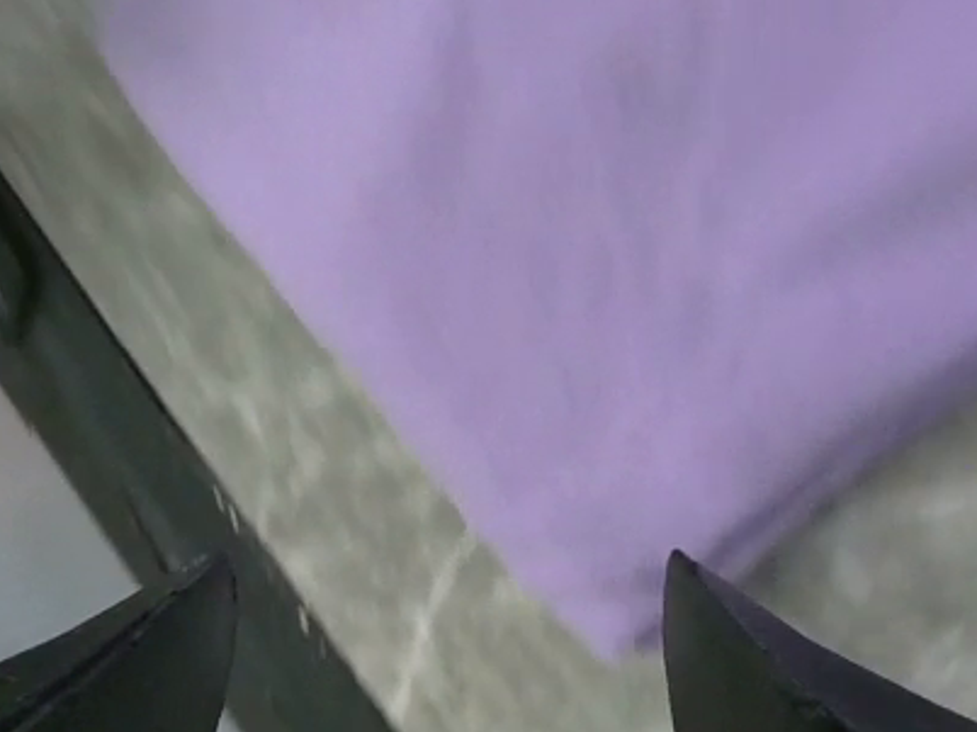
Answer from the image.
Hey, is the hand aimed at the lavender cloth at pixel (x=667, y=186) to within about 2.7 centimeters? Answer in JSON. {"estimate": false}
